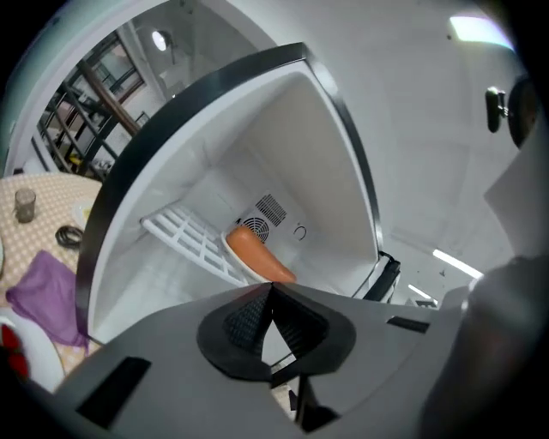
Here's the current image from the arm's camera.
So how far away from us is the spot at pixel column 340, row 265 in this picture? ~28.5 cm
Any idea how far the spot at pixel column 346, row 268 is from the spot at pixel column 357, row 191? ~20.8 cm
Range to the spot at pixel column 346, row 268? ~27.2 cm
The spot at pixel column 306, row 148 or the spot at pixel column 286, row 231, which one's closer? the spot at pixel column 306, row 148
